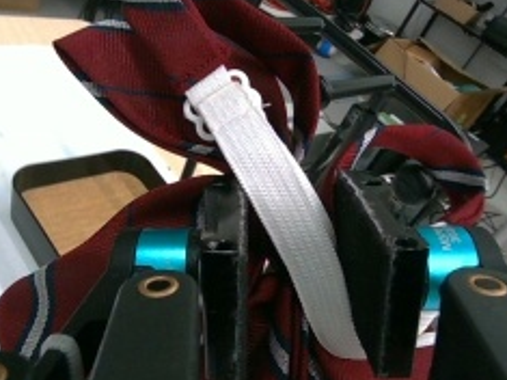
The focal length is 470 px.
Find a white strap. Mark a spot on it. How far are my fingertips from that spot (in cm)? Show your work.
Where the fingertips would meet: pixel (280, 221), depth ≈ 11.2 cm
White strap: pixel (272, 171), depth ≈ 9.5 cm
Forward = object depth - fingertip depth = 9.5 - 11.2 = -1.7 cm
Right of the fingertips ≈ -0.3 cm
Down from the fingertips ≈ -1.1 cm
Distance = sqrt(forward^2 + right^2 + down^2) = sqrt((-1.7)^2 + (-0.3)^2 + (-1.1)^2) = 2.0 cm
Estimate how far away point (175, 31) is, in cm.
9.7
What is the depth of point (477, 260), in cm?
8.0
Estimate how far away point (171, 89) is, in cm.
9.9
